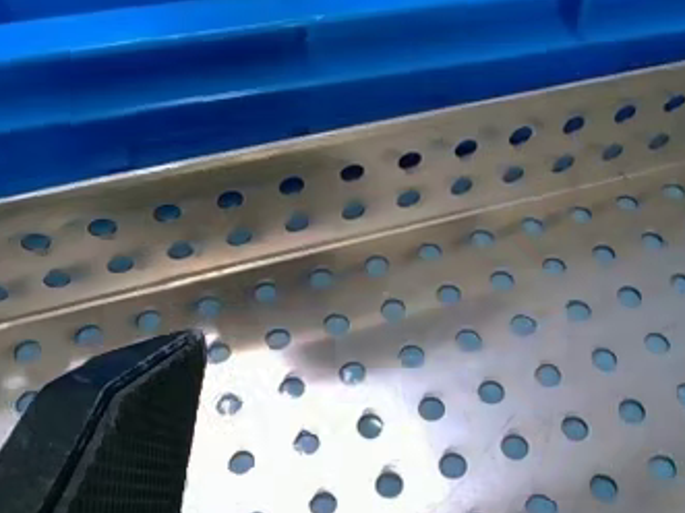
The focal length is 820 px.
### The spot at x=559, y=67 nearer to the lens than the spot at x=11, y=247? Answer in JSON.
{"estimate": false}

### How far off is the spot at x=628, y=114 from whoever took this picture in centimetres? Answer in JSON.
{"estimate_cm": 21.6}

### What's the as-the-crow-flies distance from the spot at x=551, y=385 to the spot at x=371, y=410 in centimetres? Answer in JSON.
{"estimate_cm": 4.4}

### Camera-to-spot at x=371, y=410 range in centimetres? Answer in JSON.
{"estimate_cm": 19.2}

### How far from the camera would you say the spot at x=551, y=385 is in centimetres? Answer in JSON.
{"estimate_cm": 19.4}

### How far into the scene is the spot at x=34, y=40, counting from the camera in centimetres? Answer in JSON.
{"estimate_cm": 18.1}

